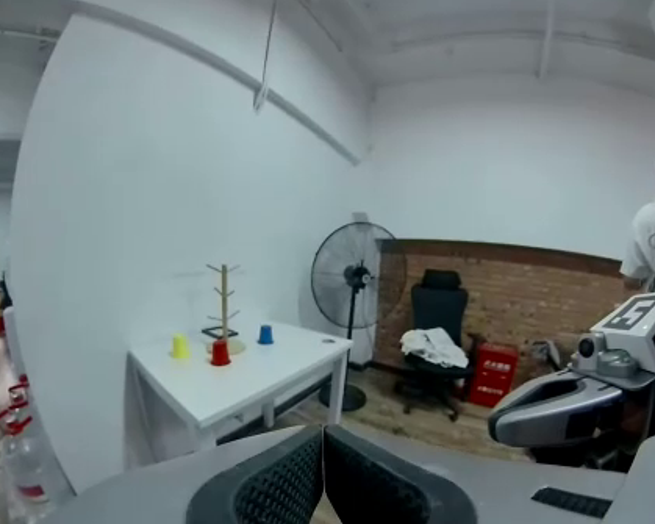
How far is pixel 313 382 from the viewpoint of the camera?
1.877 m

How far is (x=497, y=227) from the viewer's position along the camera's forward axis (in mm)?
1805

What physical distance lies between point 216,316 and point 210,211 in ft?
1.734

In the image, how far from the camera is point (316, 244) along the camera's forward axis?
73.07 inches

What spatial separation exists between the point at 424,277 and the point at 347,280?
798 millimetres

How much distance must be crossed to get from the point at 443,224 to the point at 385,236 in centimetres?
67.7

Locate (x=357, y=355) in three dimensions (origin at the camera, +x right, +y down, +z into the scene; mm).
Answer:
(333, 1009, 2417)

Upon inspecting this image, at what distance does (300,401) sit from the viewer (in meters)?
1.697

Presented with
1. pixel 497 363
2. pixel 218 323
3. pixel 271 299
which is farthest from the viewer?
pixel 497 363

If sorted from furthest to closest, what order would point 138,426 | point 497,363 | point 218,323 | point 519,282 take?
point 519,282 > point 497,363 > point 218,323 > point 138,426

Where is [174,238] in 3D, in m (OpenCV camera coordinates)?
(-0.669, -0.126, 0.944)

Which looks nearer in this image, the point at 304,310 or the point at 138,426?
the point at 138,426

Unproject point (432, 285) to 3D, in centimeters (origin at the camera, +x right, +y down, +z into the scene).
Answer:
(94.5, 18.9, 204.9)

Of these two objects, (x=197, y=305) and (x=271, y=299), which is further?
(x=271, y=299)

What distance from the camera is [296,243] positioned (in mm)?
1650

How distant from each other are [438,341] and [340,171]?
1671 mm

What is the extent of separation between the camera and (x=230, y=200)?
1.194 m

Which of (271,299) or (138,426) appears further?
(271,299)

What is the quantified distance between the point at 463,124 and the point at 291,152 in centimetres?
162.8

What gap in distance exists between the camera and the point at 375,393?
1.930 metres

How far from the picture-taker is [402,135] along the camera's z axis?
2266 mm

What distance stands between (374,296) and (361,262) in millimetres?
290

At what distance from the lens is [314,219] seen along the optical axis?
5.986 ft
